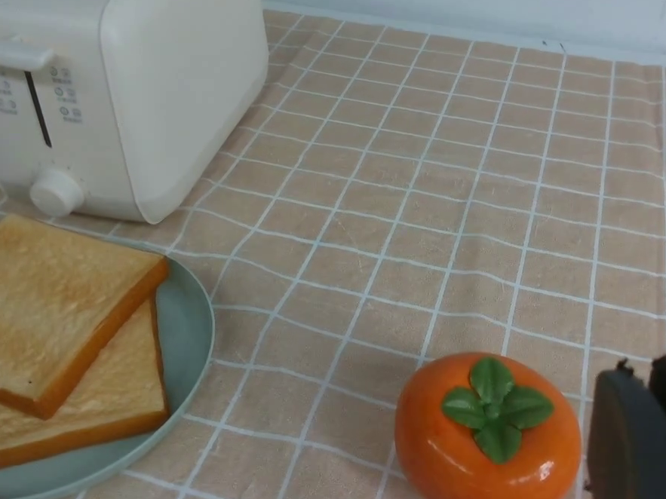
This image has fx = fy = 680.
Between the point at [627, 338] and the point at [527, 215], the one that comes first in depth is the point at [627, 338].
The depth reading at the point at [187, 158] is 50.5 centimeters.
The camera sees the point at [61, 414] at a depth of 36.9 centimeters.
